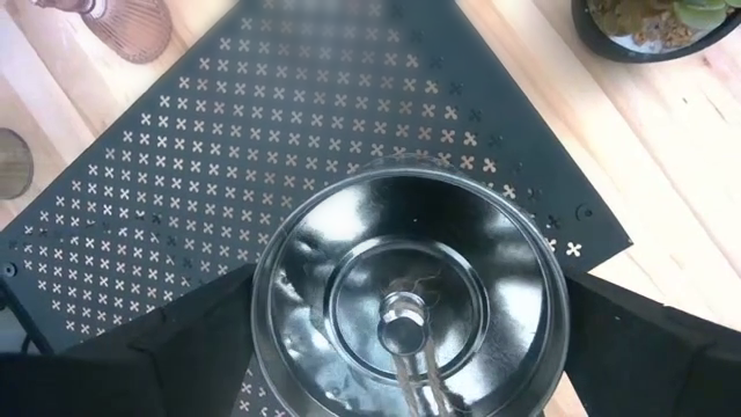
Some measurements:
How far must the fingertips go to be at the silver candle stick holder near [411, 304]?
About 21 mm.
